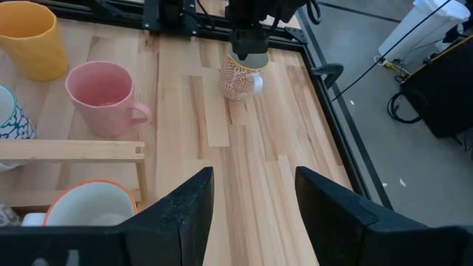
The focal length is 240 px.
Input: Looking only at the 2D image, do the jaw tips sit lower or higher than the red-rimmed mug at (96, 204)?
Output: Higher
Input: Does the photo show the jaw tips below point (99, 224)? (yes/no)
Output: No
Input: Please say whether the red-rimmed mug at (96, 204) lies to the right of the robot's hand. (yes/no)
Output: No
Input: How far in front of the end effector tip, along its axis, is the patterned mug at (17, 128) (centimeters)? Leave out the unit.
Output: 17.9
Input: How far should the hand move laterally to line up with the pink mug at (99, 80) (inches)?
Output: left by 8.8
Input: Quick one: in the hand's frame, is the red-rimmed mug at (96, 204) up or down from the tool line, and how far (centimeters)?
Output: down by 12.1
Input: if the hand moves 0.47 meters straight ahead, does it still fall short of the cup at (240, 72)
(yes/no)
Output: No
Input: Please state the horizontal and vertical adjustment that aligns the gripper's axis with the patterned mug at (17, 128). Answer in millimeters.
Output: left by 278 and down by 41
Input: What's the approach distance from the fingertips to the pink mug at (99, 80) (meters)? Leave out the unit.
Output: 0.282
